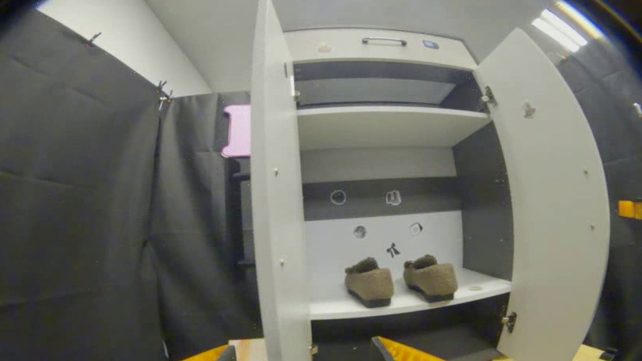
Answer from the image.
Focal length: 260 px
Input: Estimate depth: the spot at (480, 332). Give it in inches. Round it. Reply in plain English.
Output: The estimated depth of the spot at (480, 332) from the camera is 19 inches.
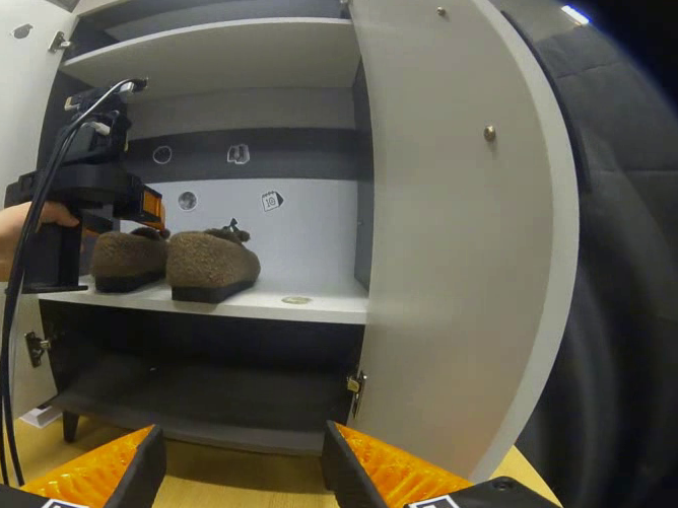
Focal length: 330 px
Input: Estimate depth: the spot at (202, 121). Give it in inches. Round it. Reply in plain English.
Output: The estimated depth of the spot at (202, 121) from the camera is 24 inches.
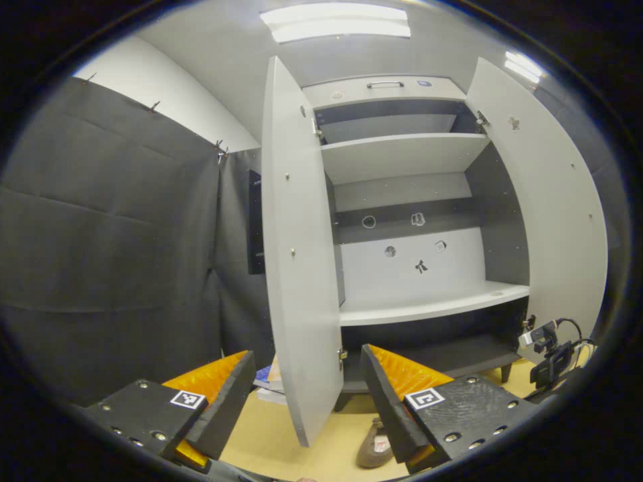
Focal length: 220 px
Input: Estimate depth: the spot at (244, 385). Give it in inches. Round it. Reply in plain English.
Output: The estimated depth of the spot at (244, 385) from the camera is 4 inches.
